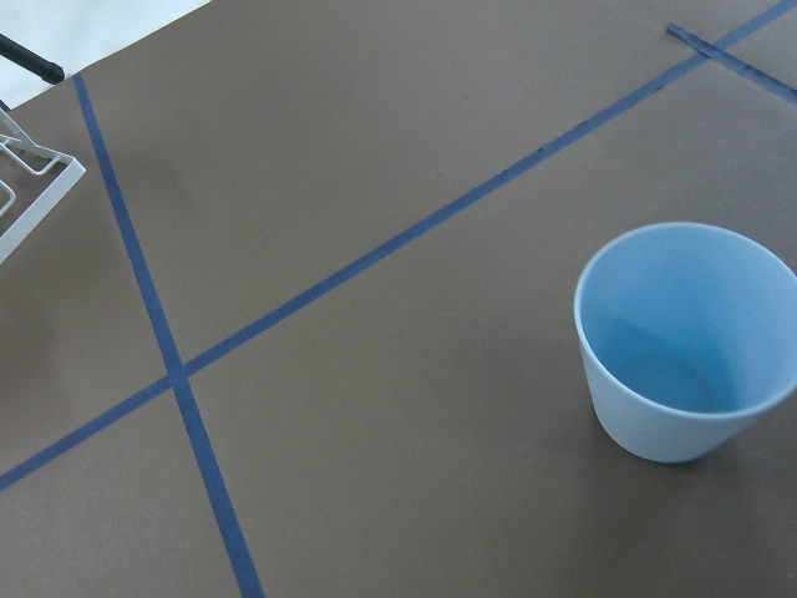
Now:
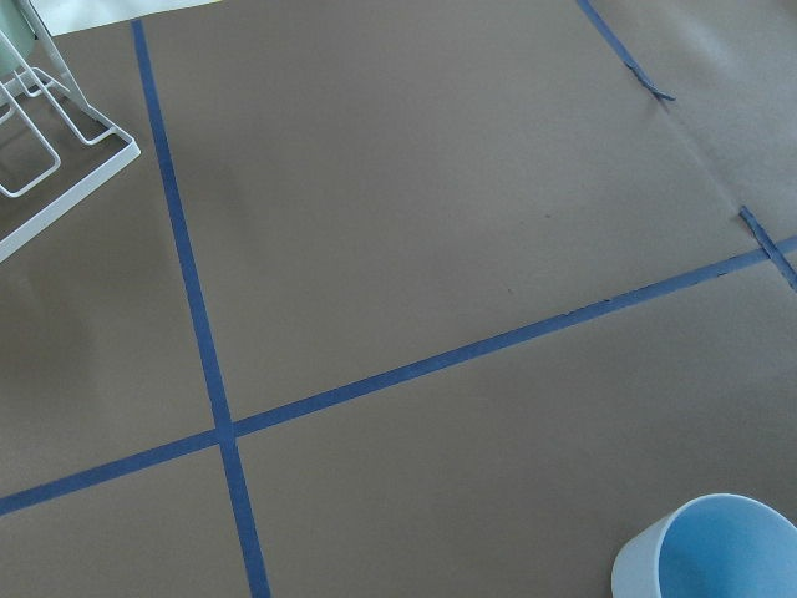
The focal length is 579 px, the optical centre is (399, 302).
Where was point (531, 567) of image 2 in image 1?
[504, 417]
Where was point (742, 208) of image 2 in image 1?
[669, 25]
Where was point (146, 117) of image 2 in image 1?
[89, 143]
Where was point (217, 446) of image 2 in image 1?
[170, 390]
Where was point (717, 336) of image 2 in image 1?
[670, 144]
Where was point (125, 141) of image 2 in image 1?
[68, 162]
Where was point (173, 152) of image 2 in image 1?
[113, 161]
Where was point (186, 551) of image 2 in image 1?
[149, 491]
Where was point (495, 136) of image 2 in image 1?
[403, 51]
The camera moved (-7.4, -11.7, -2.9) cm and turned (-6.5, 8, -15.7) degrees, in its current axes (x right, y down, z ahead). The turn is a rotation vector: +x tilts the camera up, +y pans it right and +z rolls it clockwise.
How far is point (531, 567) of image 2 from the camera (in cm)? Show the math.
Match in image 1: (504, 417)
Lens distortion: small
With the camera's turn undone = (504, 417) rotated by (6.5, -8, 15.7) degrees = (397, 362)
Parallax in y = 362 - 567 = -205 px
Pixels from centre = 362 - 302 = 60 px
Depth = (focal length * move down - pixels from centre * move ahead) / parallax = (579 * (-11.7) - 60 * (-2.9)) / (-205) = (-6774.3 - (-174)) / (-205) = -6600.3 / (-205) = 32.2 cm
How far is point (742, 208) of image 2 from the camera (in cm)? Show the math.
Match in image 1: (669, 25)
Lens distortion: small
With the camera's turn undone = (669, 25) rotated by (6.5, -8, 15.7) degrees = (660, 35)
Parallax in y = 35 - 208 = -173 px
Pixels from centre = 35 - 302 = -267 px
Depth = (focal length * move down - pixels from centre * move ahead) / parallax = (579 * (-11.7) - (-267) * (-2.9)) / (-173) = (-6774.3 - 774.3) / (-173) = -7548.6 / (-173) = 43.6 cm
